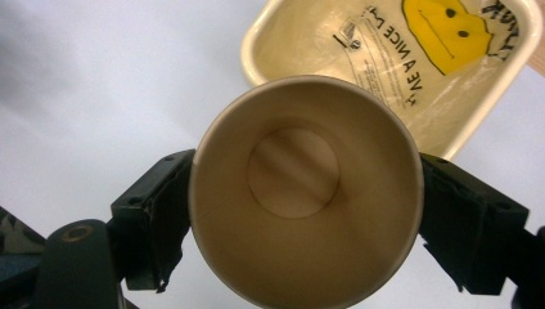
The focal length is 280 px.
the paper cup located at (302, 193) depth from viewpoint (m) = 0.16
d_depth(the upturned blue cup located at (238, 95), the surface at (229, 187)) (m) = no upturned blue cup visible
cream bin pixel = (387, 77)
